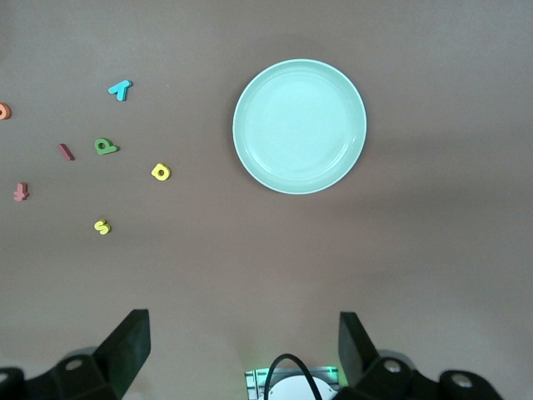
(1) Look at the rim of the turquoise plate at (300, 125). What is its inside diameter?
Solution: 18.8 cm
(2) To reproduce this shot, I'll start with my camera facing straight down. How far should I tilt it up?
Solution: 20 deg
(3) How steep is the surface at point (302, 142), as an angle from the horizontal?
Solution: 1 deg
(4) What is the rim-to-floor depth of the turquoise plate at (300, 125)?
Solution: 2.0 cm
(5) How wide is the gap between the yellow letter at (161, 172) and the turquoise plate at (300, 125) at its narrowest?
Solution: 11.6 cm
